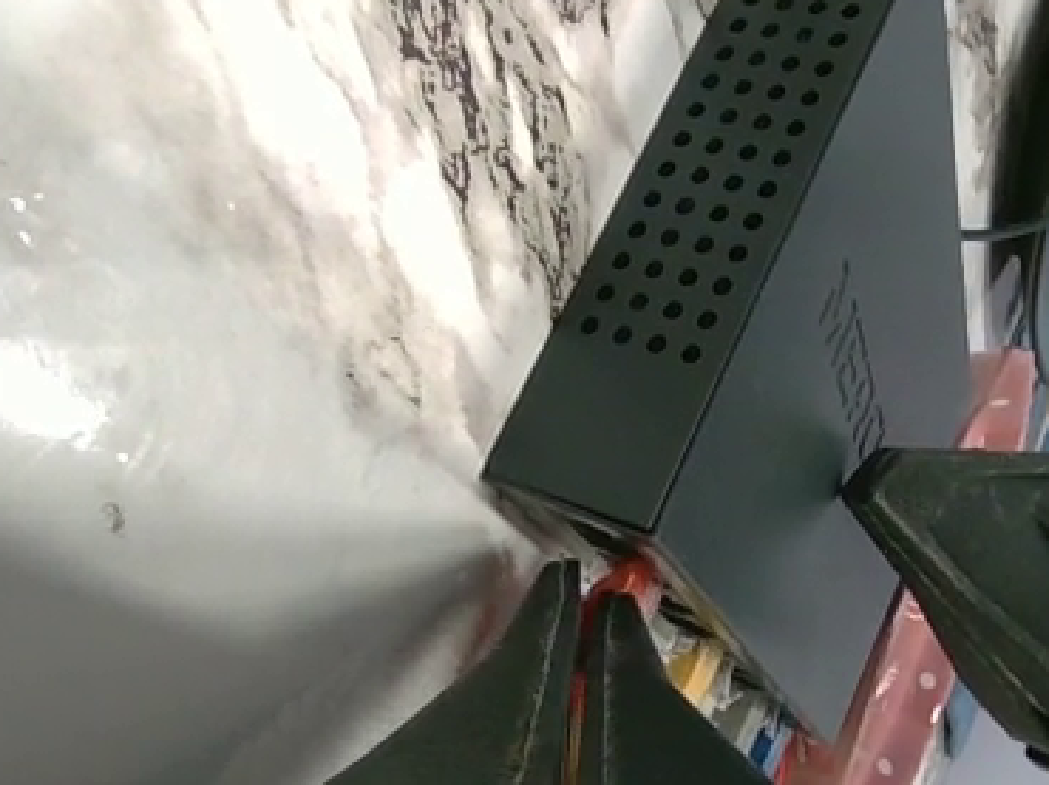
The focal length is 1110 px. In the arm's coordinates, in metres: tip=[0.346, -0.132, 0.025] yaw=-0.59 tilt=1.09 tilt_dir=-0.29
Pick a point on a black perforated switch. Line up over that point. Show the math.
Black perforated switch: pixel (761, 327)
Spot straight below the gripper: (507, 587)
Gap right in the picture ≈ 0.024 m
Gap up in the picture ≈ 0.036 m
Picture right, in the arm's axes = (cos(yaw), sin(yaw)) = (cos(-0.59), sin(-0.59)) = (0.831, -0.556)
Picture up, in the arm's axes = (-sin(yaw), cos(yaw)) = (0.556, 0.831)
Move = gap right * picture right + gap up * picture up = 0.024 * (0.831, -0.556) + 0.036 * (0.556, 0.831) = (0.040, 0.017) m
Goal = tip + move = (0.346, -0.132) + (0.040, 0.017) = (0.386, -0.115) m
Distance to move = sqrt(0.040^2 + 0.017^2) = 0.043 m
Already lined up (within 0.02 m)? 0.043 >= 0.02, so no
